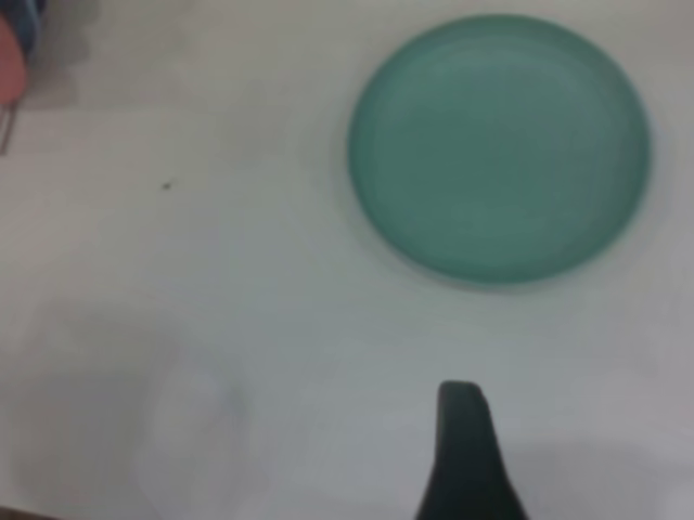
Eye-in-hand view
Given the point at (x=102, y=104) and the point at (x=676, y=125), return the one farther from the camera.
point at (x=102, y=104)

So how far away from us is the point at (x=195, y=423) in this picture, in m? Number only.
0.446

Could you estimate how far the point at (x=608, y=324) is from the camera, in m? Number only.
0.423

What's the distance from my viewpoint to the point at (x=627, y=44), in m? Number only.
0.478

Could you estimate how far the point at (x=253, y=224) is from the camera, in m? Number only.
0.481

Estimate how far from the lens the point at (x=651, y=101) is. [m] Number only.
0.462

